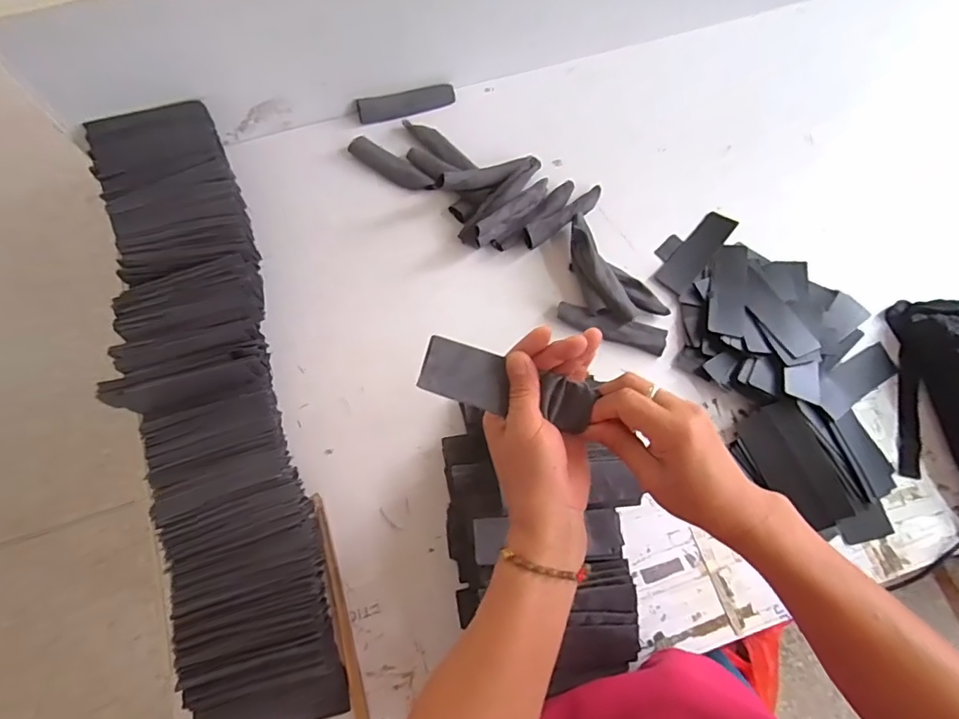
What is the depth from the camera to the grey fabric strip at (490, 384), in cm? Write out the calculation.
Edges: (423, 360), (593, 410)
Actual size across the line of sight ~ 13.1 cm
Apparent size = sqrt((593 - 423)**2 + (410 - 360)**2) = 177 px
Focal length ~ 520 px
Distance = focal length * actual size / apparent size = 520 * 13.1 / 177 = 38.5 cm
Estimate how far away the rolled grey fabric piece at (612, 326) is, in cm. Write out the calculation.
Edges: (557, 309), (666, 344)
Actual size across the line of sight ~ 15.5 cm
Apparent size = sqrt((666 - 557)**2 + (344 - 309)**2) = 114 px
Distance = focal length * actual size / apparent size = 520 * 15.5 / 114 = 70.7 cm
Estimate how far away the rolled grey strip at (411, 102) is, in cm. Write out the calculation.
Edges: (357, 112), (455, 94)
Actual size across the line of sight ~ 15.6 cm
Apparent size = sqrt((455 - 357)**2 + (112 - 94)**2) = 100 px
Distance = focal length * actual size / apparent size = 520 * 15.6 / 100 = 81.1 cm
